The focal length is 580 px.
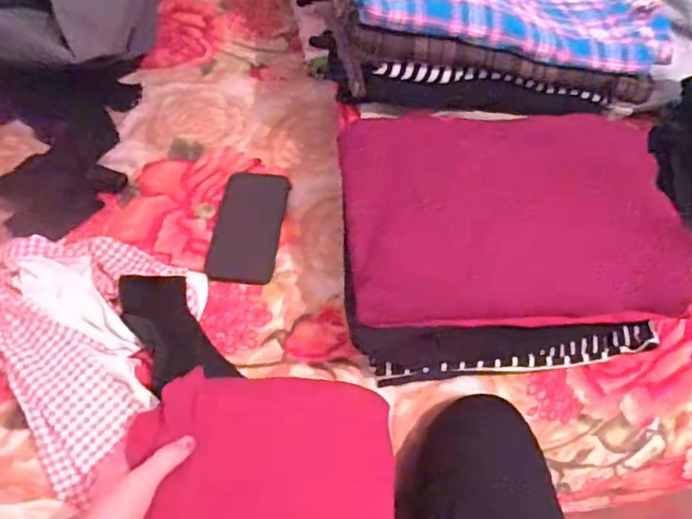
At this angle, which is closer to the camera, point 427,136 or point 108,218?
point 427,136

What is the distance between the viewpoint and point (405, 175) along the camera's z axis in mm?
598

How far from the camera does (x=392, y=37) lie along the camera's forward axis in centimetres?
59.2

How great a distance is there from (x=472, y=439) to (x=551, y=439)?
0.329 ft

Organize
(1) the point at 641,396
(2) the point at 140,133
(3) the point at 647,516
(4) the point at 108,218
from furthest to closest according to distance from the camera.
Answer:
(3) the point at 647,516 → (2) the point at 140,133 → (4) the point at 108,218 → (1) the point at 641,396

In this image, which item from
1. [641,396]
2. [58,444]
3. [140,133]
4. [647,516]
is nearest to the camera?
[58,444]

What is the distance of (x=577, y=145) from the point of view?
609mm

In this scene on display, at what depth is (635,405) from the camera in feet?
2.033

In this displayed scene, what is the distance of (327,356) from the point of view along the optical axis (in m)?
0.626

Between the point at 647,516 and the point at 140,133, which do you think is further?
the point at 647,516

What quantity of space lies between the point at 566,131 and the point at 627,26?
0.151m

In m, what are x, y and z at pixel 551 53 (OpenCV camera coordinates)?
(0.213, -0.212, 0.604)

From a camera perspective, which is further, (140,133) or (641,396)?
(140,133)

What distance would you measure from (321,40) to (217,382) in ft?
1.495

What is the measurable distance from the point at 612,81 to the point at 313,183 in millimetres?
374

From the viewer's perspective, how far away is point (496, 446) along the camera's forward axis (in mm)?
578

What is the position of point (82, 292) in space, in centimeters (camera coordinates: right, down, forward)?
(-27.8, 3.5, 62.4)

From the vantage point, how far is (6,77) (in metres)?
0.833

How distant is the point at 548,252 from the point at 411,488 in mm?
277

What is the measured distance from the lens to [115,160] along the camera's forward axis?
0.799 metres

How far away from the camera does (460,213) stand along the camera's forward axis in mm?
584

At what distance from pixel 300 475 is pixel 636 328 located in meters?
0.363

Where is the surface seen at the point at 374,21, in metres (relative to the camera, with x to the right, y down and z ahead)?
(0.027, -0.228, 0.570)
